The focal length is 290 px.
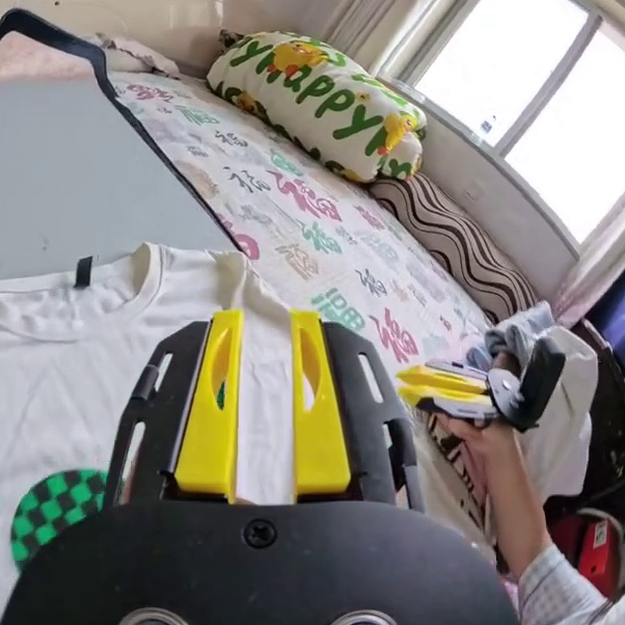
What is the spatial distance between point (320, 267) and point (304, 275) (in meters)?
0.055

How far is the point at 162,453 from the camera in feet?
0.200

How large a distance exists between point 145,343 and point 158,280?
0.076 meters

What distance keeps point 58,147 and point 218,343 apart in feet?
1.726

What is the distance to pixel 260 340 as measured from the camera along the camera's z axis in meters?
0.317

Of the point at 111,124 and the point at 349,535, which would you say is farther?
the point at 111,124

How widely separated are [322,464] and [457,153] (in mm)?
1650

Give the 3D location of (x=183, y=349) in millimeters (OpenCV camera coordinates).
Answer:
(-44, 13, 92)

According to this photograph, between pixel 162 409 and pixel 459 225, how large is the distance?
4.374ft

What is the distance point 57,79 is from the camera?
18.03 inches

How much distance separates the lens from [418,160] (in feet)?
3.859

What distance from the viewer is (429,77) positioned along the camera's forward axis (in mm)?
1363

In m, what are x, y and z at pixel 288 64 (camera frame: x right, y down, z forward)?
(-0.061, -1.030, 0.949)

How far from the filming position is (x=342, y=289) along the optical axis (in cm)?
51.9

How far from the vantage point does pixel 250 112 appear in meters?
1.103

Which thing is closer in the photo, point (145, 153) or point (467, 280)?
point (145, 153)

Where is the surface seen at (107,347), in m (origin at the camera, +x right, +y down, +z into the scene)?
(-0.174, 0.031, 0.207)

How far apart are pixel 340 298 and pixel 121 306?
345 millimetres

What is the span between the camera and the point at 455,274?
114.3 centimetres

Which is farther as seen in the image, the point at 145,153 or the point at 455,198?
the point at 455,198

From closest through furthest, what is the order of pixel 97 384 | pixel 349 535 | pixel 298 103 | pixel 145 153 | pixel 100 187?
pixel 349 535 → pixel 97 384 → pixel 100 187 → pixel 145 153 → pixel 298 103

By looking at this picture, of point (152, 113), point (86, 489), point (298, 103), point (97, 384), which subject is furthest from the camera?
point (298, 103)

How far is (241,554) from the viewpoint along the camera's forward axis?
0.134 ft
